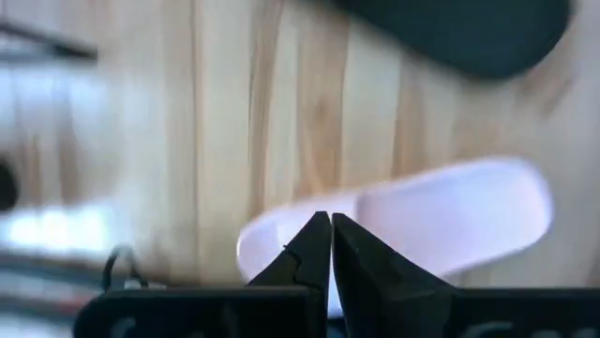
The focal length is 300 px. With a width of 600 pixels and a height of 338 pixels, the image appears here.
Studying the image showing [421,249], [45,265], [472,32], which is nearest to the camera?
[472,32]

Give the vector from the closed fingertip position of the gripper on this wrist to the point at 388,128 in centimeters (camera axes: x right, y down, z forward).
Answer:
(6.5, -5.8, 15.7)

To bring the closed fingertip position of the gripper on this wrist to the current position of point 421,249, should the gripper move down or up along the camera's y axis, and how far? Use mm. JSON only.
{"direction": "down", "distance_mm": 48}

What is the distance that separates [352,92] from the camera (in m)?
0.27

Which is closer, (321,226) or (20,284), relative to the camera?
(321,226)

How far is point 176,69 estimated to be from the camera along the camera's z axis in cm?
29.0

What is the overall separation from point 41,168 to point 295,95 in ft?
0.97

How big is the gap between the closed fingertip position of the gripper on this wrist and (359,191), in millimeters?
175

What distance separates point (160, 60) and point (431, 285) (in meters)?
0.31

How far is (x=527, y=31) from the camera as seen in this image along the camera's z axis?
212 millimetres

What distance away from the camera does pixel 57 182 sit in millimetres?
332

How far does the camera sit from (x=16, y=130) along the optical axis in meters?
0.33

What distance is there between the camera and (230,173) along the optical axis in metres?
0.30

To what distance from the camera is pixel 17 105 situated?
32.6 cm

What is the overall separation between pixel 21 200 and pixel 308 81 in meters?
0.35

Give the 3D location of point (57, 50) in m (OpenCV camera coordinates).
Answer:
(-0.251, -0.125, 0.308)

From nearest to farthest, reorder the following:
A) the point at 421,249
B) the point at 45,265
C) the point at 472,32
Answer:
the point at 472,32
the point at 421,249
the point at 45,265

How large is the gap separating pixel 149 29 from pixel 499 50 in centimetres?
30.2

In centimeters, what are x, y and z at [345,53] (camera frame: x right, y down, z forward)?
(3.7, -10.2, 26.2)

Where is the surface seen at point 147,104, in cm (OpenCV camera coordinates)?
(-15.4, -6.7, 30.0)

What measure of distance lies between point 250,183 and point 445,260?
190mm

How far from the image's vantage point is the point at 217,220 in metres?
0.31

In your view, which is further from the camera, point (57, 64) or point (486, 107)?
point (57, 64)

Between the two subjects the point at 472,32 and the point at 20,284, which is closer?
the point at 472,32

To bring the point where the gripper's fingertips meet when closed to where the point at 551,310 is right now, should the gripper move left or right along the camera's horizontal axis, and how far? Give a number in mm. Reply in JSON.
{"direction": "right", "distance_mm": 19}

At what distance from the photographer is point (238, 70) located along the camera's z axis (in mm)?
280

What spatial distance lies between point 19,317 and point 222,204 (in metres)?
0.29
